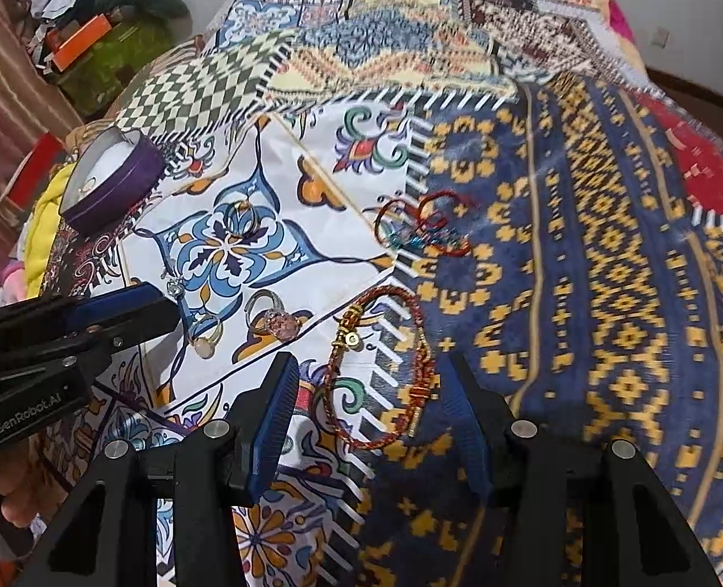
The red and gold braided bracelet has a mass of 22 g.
- Camera distance of the patchwork cloth located at (603, 241)? Reply in plain English.
- Looks like 0.118 m.
- Estimate the camera's range to the point at (490, 367). Reply in plain English.
- 0.121 m.
- The point at (336, 197) or the point at (599, 212), which one's closer? Reply in plain English.
- The point at (599, 212).
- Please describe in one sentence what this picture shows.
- Black gripper jaws are positioned over a colourful patchwork-patterned cloth on which several pieces of jewellery, including rings and a braided red and gold bracelet, are laid out, with a purple-sided round container nearby.
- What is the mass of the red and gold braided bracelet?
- The mass of the red and gold braided bracelet is 22 g.
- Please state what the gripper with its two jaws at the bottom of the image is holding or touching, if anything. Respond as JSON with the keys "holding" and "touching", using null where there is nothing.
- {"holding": null, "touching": null}
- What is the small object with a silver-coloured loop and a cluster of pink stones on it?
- It is a ring.
